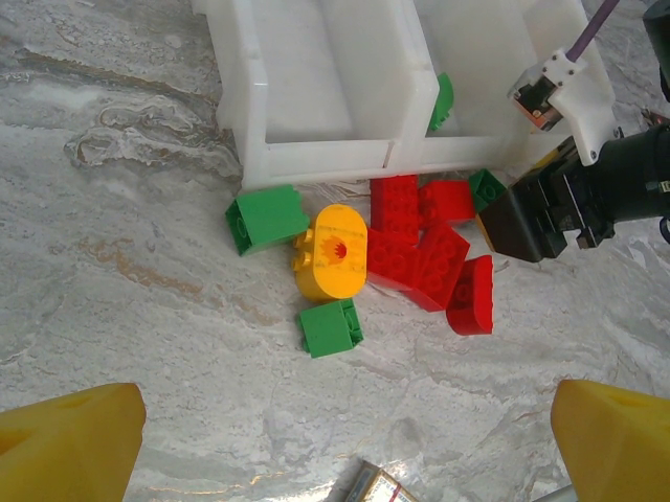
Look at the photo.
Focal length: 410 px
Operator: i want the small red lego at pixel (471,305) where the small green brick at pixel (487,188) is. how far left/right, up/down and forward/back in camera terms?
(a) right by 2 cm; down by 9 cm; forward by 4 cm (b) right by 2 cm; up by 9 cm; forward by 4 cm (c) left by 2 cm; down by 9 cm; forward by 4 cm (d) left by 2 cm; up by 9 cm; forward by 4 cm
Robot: (b)
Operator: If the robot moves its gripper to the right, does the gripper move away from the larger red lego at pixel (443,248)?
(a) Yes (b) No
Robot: (b)
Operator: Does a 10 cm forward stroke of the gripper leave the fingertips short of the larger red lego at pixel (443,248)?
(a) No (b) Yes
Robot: (b)
